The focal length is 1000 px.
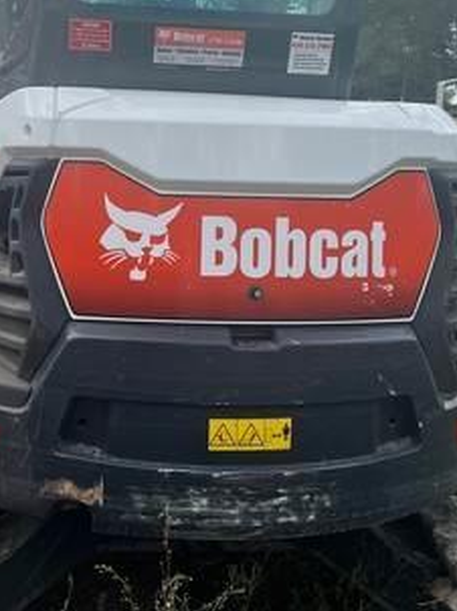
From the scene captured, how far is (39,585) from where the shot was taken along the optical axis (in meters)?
3.07

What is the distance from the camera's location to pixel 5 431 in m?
2.66

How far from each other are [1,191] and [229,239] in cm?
65

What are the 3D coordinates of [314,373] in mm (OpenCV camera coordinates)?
(223, 172, 2644)

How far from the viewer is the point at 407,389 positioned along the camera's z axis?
2747mm

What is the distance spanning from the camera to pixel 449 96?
992cm

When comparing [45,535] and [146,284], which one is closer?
[146,284]

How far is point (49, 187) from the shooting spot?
253 centimetres

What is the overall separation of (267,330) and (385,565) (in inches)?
38.4

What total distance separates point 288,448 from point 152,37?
131 cm

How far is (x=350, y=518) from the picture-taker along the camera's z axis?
2.74 meters

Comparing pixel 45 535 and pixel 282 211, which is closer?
pixel 282 211

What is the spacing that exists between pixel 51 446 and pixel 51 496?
136mm

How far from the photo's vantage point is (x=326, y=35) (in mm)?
3225

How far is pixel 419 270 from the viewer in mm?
2769

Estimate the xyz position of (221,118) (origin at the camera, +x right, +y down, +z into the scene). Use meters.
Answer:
(-0.02, -0.49, 2.60)

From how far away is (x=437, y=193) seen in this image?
9.22ft

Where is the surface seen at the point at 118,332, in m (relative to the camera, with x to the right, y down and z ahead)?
(-0.28, 0.07, 2.58)

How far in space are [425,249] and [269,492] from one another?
777mm

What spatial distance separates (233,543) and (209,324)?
697 millimetres
